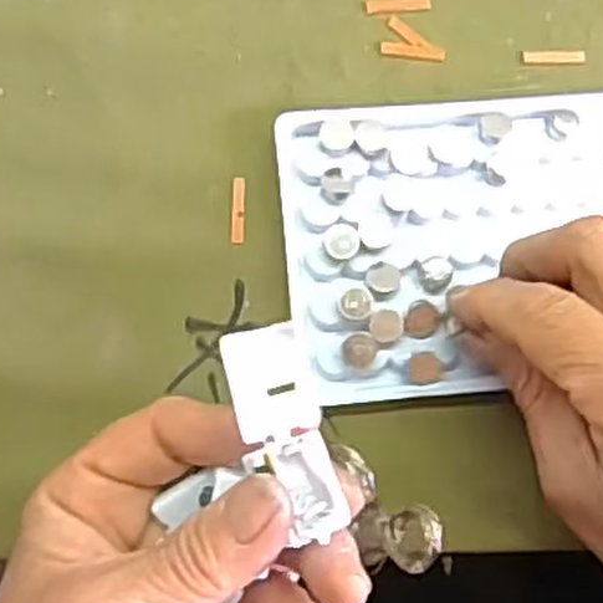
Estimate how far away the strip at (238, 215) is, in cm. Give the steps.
Edge pixels: (238, 176), (236, 245)
True span ≈ 2.2 cm
Span in the image = √((238 − 236)² + (245 − 176)²) = 69 px
Focal length ≈ 910 px
Distance from the camera = focal length × true span / span in the image = 910 × 2.2 / 69 = 29.0 cm
